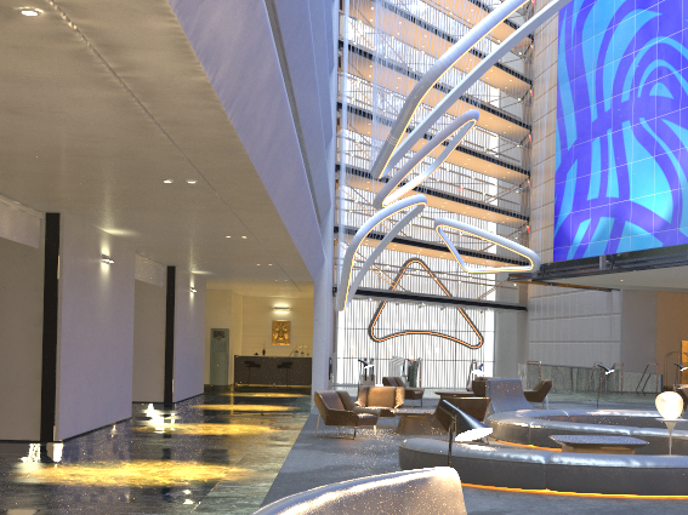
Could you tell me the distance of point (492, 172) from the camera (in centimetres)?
6075

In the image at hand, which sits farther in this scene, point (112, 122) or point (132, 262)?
point (132, 262)

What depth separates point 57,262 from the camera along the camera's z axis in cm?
1625

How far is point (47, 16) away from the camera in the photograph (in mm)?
6547

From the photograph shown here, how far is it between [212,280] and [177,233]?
565 inches

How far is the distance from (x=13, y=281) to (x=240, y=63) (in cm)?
881

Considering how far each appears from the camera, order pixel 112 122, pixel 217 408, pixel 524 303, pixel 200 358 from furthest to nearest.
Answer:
pixel 524 303
pixel 200 358
pixel 217 408
pixel 112 122

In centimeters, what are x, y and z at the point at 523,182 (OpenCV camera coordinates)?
(1020, -424, 6117)

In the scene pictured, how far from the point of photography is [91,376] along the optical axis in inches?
713

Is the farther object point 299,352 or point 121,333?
point 299,352

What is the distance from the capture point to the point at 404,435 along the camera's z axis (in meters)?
18.4

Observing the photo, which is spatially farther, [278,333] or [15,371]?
[278,333]

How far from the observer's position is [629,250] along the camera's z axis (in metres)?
36.9

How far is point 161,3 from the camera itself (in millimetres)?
6223

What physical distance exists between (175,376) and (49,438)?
1088 cm

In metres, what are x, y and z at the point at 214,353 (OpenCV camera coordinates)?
(-4.68, 3.47, 38.85)

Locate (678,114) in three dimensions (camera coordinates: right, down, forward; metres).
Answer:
(10.76, -4.58, 34.61)

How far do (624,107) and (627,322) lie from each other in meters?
12.2

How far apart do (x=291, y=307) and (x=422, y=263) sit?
56.4 ft

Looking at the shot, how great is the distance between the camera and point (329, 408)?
57.8 feet

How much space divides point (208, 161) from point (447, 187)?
42.4 metres

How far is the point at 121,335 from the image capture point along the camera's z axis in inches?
807

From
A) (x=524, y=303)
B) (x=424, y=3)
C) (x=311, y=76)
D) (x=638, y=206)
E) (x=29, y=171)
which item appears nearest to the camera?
(x=29, y=171)
